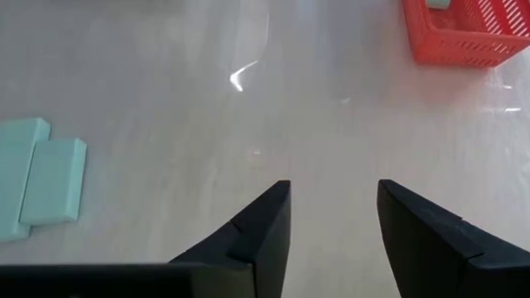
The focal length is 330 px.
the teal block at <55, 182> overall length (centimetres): 6.0
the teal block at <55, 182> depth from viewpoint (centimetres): 22.6
